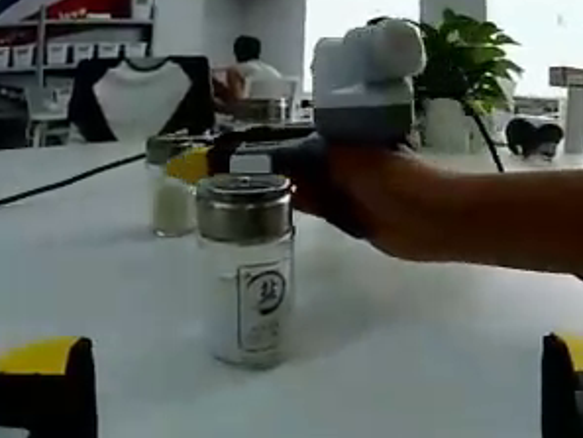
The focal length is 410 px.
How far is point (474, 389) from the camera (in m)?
0.160
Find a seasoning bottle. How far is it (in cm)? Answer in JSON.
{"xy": [244, 211], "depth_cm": 16.7}
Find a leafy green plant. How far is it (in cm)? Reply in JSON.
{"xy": [468, 59], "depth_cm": 94.4}
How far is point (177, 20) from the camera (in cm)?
481.6
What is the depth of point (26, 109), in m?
3.893
